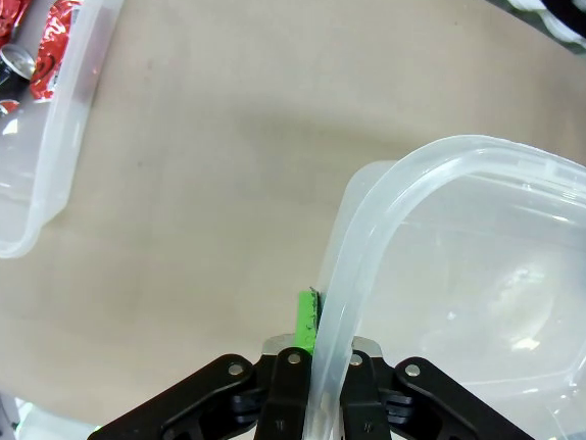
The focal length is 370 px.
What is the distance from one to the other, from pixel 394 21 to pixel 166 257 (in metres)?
0.32

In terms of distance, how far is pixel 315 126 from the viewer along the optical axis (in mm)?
330

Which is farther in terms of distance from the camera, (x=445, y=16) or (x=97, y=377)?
(x=97, y=377)

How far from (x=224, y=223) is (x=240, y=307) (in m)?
0.09

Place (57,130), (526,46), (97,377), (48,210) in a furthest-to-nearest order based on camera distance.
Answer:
1. (97,377)
2. (526,46)
3. (48,210)
4. (57,130)

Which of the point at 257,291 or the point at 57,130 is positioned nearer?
the point at 57,130

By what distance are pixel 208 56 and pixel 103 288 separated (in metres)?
0.25

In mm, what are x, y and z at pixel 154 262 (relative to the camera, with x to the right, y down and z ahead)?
(-135, 41, 343)

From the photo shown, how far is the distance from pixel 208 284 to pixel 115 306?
0.11 meters

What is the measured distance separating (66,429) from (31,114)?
1.620 ft

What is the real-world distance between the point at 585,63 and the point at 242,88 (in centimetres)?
42.7

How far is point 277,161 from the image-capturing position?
0.33 meters

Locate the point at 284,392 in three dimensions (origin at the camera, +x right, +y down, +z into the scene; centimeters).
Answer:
(-0.2, 4.6, 9.1)

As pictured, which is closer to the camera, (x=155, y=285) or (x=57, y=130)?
(x=57, y=130)

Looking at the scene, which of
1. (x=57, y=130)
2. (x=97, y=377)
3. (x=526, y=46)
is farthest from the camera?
(x=97, y=377)

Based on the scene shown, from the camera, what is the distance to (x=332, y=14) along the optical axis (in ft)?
1.01

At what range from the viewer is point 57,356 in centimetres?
35.5

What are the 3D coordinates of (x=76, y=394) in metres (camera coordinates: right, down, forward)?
(-0.270, 0.214, 0.368)

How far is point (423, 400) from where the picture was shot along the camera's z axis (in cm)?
9.3

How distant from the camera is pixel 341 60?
1.045ft

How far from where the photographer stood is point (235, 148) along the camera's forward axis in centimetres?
32.8

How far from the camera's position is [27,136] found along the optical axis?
30.3cm

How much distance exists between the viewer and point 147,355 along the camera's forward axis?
0.36 metres
